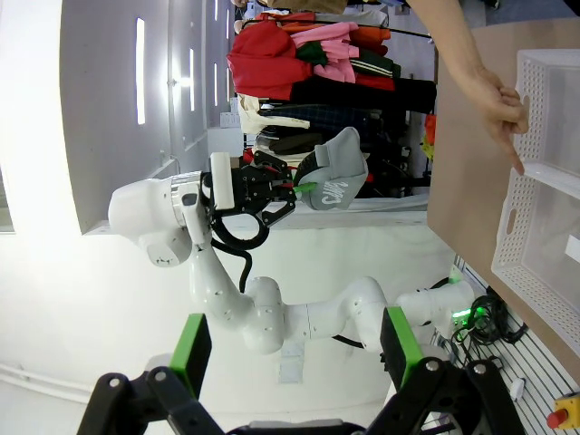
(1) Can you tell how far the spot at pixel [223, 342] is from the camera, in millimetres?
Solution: roughly 2104 millimetres
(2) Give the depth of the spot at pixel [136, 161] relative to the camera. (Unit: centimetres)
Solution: roughly 273.0 centimetres
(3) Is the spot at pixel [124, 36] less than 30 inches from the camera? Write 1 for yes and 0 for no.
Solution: 0
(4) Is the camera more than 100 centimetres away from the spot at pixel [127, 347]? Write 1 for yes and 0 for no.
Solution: 1
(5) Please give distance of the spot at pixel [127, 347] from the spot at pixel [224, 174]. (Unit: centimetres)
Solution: roughly 222.7 centimetres
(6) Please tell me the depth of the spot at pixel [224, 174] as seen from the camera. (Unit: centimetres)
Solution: roughly 43.4 centimetres
